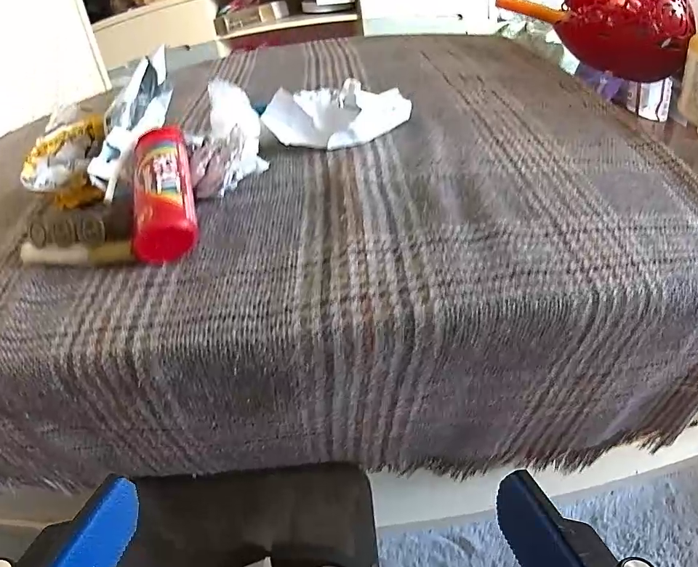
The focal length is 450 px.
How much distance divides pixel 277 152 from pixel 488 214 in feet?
0.490

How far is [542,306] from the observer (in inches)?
7.11

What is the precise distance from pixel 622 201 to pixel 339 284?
18.3cm

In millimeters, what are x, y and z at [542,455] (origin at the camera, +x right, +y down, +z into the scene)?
(139, 115, 277)

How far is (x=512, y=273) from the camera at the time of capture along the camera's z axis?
0.191 m

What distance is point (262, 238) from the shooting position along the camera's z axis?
0.734 ft

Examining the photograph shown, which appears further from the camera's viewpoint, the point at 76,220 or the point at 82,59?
the point at 82,59

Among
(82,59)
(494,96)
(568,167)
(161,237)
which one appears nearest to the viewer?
(161,237)

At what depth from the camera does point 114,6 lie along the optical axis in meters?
1.295

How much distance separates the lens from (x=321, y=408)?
21.0 centimetres

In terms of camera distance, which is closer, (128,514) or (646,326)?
(128,514)

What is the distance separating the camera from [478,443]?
260 millimetres

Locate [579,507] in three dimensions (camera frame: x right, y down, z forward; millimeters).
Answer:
(291, 261, 448)

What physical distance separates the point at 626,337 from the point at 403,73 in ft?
1.097

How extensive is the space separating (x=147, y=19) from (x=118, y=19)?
11.0 cm

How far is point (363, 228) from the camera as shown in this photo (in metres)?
0.220

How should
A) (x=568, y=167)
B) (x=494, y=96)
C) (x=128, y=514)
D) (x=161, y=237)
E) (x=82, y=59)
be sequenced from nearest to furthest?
(x=128, y=514), (x=161, y=237), (x=568, y=167), (x=494, y=96), (x=82, y=59)

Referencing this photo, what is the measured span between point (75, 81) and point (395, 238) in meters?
1.123

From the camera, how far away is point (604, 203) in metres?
0.231

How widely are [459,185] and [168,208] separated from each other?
157 millimetres

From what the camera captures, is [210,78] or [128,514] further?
[210,78]

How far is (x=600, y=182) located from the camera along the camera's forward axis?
24.9 centimetres

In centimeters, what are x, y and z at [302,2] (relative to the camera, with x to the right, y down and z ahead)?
(-14.8, -106.6, 143.9)
